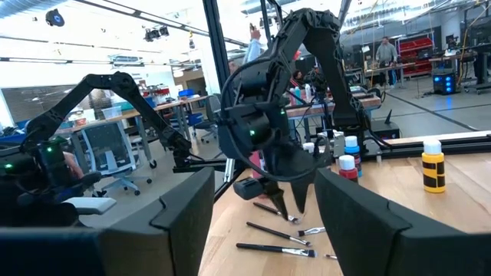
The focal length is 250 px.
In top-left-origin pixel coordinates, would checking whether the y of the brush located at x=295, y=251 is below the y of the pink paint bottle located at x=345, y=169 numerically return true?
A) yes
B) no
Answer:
B
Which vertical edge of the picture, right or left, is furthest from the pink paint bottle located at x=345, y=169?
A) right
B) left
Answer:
B
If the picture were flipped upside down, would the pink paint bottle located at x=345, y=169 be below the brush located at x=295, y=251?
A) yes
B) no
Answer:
A
